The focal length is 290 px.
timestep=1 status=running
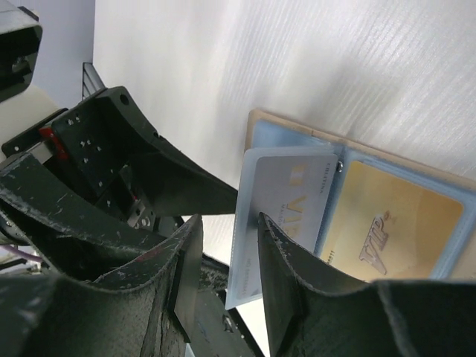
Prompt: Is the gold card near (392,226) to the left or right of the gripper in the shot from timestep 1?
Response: right

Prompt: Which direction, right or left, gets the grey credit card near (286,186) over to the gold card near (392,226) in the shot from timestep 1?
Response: right

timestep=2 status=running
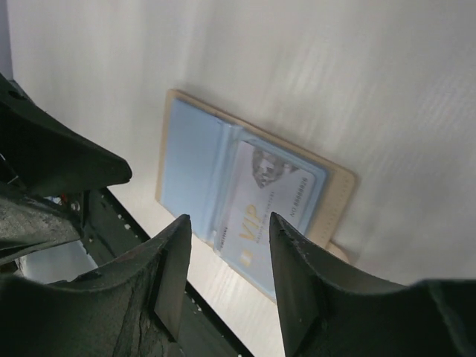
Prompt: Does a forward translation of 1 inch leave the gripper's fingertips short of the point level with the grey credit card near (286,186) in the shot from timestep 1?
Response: no

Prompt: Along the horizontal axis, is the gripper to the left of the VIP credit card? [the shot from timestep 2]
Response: yes

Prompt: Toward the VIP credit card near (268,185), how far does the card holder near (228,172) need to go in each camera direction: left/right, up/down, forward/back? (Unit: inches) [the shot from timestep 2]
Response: 1.0 inches to the right, 0.3 inches down and 0.8 inches back

